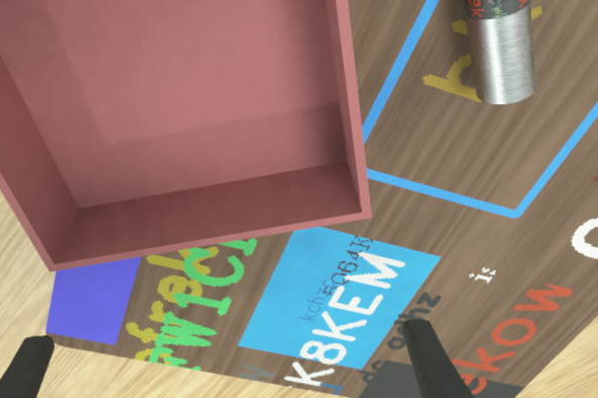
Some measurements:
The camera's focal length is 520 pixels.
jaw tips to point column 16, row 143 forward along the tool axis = 55 mm
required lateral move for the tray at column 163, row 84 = left
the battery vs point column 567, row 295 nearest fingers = the battery
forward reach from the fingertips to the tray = 70 mm
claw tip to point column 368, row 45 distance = 100 mm
